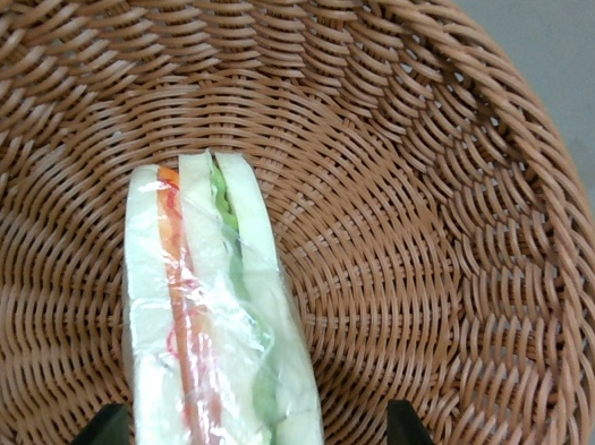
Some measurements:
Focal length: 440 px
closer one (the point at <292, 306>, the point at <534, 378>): the point at <292, 306>
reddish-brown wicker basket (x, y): <432, 195>
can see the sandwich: true
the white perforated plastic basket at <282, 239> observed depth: no white perforated plastic basket in this image
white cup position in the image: white cup not found
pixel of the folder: no folder visible
